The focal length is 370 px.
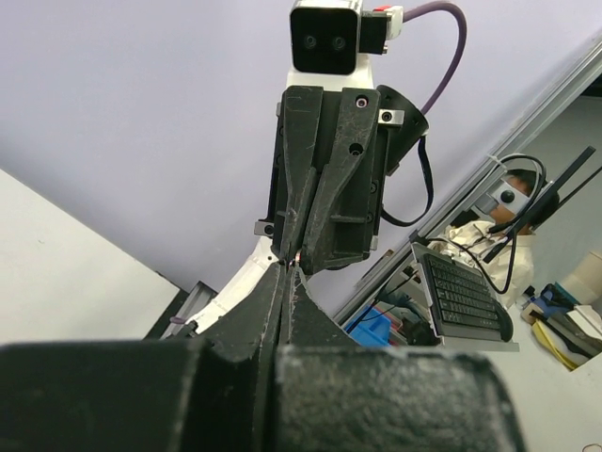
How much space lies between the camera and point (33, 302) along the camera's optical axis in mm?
564

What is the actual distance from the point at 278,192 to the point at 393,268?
583mm

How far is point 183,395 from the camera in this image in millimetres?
34

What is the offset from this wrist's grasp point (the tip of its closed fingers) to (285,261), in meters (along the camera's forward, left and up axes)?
(0.005, 0.001, 0.004)

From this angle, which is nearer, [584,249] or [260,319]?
[260,319]

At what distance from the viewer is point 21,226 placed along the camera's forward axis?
655mm

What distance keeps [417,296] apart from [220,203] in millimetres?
471

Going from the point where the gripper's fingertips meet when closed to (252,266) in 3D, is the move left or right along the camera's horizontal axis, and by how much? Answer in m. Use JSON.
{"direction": "left", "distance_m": 0.065}

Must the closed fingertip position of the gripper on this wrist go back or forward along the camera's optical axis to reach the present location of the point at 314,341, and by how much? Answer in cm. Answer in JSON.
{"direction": "back", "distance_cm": 7.3}

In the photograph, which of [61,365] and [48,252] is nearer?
[61,365]

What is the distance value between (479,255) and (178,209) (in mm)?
580

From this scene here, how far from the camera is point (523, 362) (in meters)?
2.366

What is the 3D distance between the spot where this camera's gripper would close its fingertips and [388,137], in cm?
12.8

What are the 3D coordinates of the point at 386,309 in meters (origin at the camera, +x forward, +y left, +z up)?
(1.486, -0.350, -0.317)

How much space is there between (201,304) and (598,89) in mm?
4603

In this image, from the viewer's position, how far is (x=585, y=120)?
3574 millimetres

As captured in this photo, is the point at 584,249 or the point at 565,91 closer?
the point at 565,91

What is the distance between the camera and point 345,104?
0.685 feet

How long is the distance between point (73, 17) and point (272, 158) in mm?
427

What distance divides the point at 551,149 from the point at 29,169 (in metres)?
4.271

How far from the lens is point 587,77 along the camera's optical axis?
1.930 feet

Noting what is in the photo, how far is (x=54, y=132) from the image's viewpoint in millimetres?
729

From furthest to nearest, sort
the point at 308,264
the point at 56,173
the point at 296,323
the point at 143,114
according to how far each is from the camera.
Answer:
1. the point at 56,173
2. the point at 143,114
3. the point at 308,264
4. the point at 296,323

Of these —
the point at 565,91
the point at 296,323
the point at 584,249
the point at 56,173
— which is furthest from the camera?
the point at 584,249

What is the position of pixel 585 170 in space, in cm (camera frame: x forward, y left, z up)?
(327.7, -257.0, 53.1)

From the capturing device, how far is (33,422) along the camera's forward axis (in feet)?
0.098

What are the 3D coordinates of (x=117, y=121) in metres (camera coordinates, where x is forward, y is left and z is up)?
(0.712, 0.353, 0.212)
